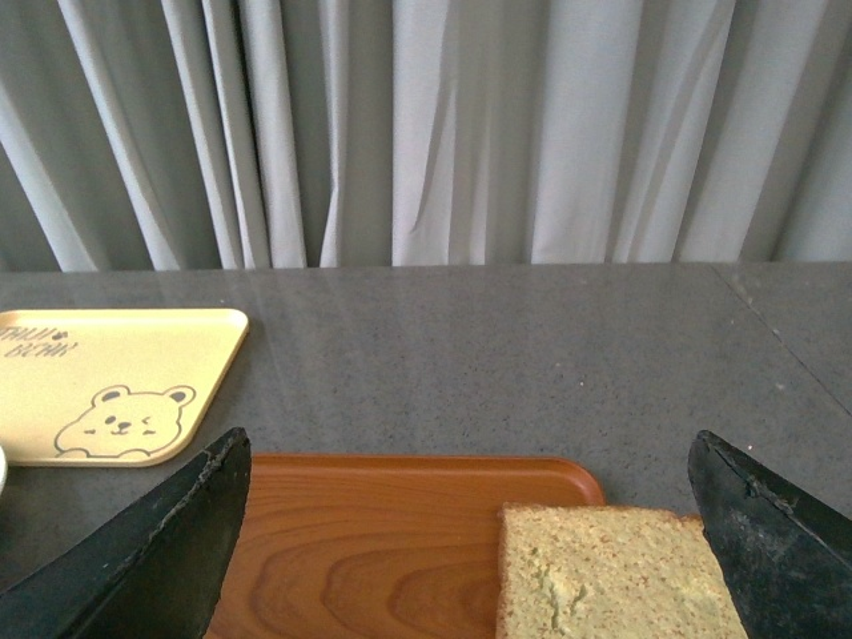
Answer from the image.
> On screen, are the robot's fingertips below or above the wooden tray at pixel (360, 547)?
above
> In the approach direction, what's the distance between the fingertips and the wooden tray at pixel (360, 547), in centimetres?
16 cm
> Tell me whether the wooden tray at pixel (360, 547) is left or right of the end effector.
left
